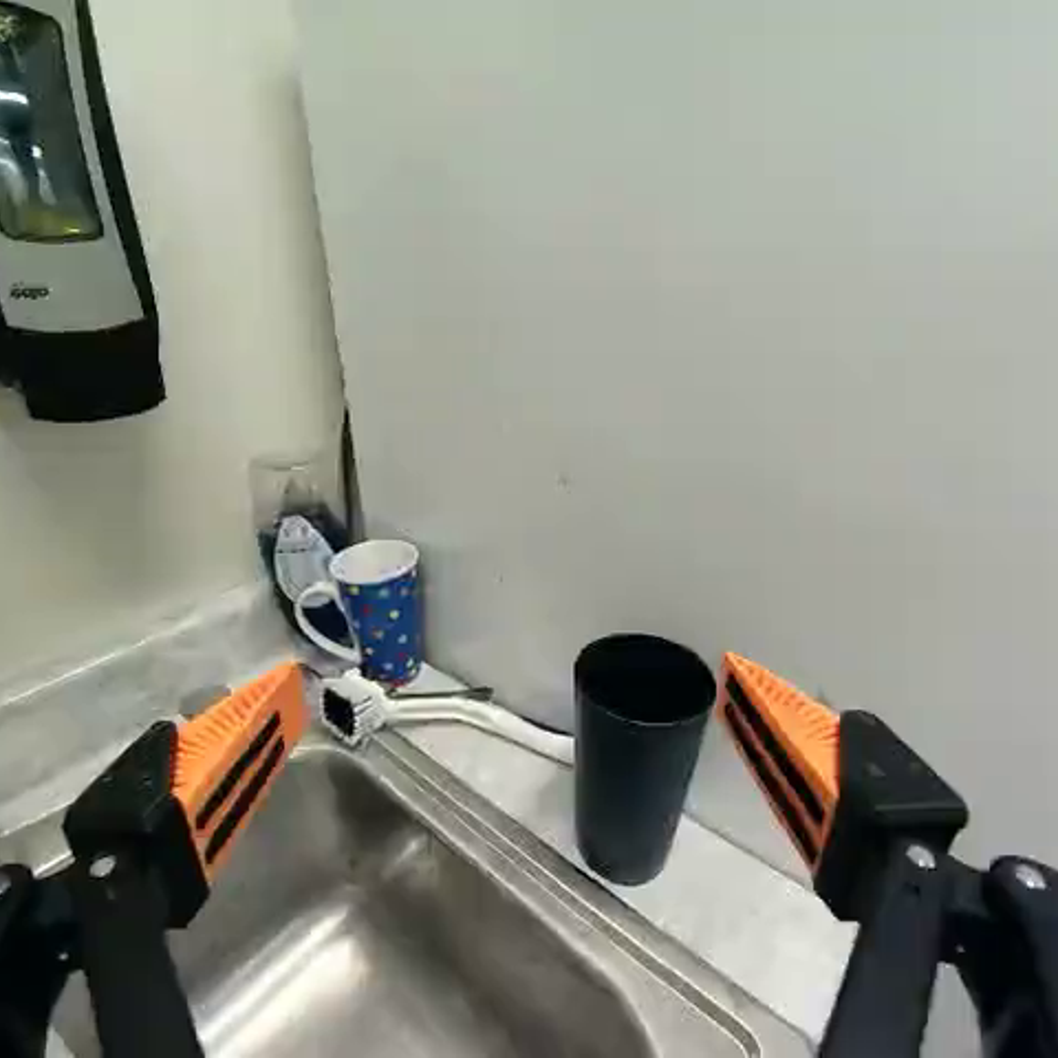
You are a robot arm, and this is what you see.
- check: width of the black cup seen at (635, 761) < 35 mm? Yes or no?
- no
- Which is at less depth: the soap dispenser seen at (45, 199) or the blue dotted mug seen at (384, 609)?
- the soap dispenser
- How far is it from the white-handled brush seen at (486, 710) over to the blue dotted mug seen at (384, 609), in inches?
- 5.5 in
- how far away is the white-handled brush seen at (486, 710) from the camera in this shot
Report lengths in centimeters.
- 51.4 cm
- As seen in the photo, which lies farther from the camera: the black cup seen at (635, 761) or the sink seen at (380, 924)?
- the sink
